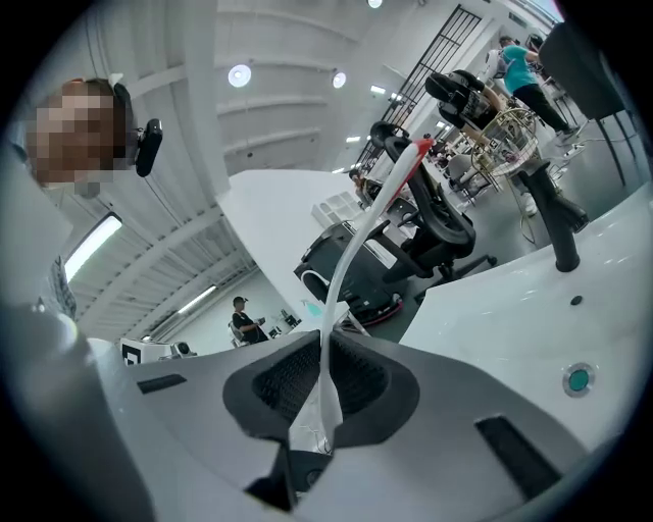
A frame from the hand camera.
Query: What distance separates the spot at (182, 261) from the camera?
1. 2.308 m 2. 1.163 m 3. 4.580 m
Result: 1.
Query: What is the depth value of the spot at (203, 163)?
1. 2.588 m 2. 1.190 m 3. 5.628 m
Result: 2.
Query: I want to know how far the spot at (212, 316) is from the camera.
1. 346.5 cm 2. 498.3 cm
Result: 1.
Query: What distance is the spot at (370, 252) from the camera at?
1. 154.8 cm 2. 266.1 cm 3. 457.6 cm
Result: 1.
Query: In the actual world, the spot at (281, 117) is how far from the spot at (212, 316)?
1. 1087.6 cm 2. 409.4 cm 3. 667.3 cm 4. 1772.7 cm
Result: 3.
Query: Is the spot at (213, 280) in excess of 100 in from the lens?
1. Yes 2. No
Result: 1.
